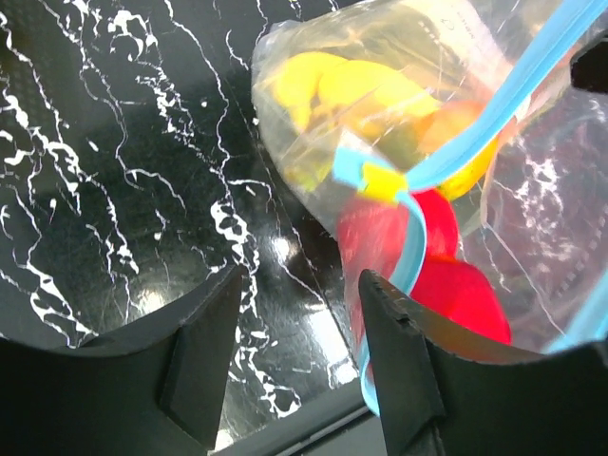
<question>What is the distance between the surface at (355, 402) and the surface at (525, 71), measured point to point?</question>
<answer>325 mm.</answer>
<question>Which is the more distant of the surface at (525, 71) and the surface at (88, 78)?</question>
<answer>The surface at (88, 78).</answer>
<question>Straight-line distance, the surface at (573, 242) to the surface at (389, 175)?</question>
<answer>374 mm.</answer>
